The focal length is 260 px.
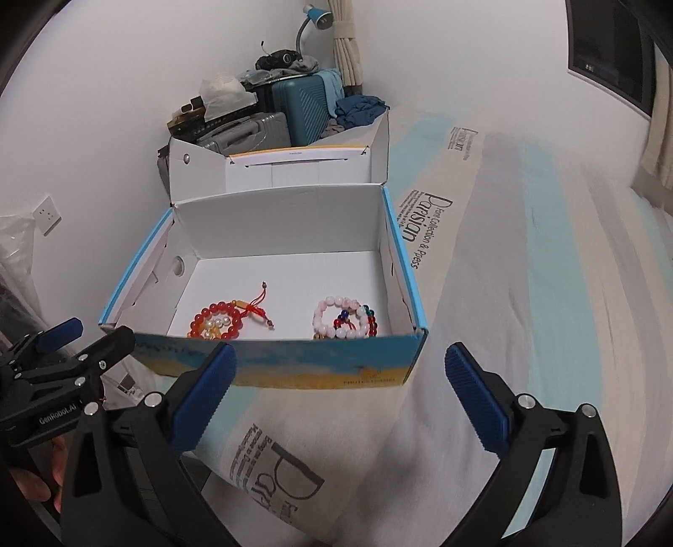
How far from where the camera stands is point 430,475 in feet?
0.624

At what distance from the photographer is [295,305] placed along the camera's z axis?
1.147 feet

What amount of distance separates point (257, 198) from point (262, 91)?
739 mm

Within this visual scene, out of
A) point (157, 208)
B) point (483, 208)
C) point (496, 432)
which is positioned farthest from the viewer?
point (157, 208)

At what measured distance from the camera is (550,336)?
27.7 centimetres

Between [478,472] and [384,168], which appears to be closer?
[478,472]

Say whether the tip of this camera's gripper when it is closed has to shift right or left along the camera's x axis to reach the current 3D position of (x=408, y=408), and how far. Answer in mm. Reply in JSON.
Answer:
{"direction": "right", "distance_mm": 69}

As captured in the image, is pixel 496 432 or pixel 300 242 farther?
pixel 300 242

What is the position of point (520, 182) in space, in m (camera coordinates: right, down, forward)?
(0.536, -0.277, 0.611)

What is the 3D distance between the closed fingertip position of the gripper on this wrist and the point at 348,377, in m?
0.128

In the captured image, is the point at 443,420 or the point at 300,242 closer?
the point at 443,420

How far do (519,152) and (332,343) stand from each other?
101.8 centimetres

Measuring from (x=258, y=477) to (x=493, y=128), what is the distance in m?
1.327

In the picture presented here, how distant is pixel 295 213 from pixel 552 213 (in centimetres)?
63.3

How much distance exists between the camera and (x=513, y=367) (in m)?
0.259

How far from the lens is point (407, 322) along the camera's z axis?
0.226m

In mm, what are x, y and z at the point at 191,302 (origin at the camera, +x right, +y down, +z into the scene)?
(-239, 44, 359)

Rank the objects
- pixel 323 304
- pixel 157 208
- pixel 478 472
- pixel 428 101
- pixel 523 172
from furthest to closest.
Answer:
pixel 428 101, pixel 157 208, pixel 523 172, pixel 323 304, pixel 478 472

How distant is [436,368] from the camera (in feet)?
0.899

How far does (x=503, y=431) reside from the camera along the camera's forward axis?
0.182 ft

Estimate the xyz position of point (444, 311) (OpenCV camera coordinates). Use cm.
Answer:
(13.7, 5.0, 32.9)

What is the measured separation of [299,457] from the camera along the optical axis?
0.214m

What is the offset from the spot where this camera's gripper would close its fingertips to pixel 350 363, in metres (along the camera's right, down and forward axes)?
(0.005, 0.040, 0.087)

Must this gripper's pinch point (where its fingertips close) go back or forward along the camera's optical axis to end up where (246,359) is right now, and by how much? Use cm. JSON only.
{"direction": "forward", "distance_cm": 8.2}

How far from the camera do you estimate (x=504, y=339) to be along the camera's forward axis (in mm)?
288

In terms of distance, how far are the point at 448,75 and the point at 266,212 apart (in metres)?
1.061

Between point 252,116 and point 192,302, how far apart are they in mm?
757
